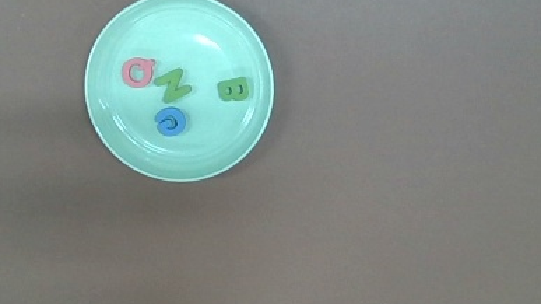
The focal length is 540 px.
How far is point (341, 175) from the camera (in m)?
0.602
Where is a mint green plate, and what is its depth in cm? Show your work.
Pixel: (181, 88)
Opposite edges: (85, 87), (273, 87)
Span in pixels = 273 − 85 = 188 px
Physical span ≈ 19.6 cm
Distance from the camera = focal length × physical span ÷ span in pixels = 540 × 19.6 ÷ 188 = 56.3 cm
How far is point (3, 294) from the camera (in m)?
0.637
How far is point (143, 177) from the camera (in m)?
0.608
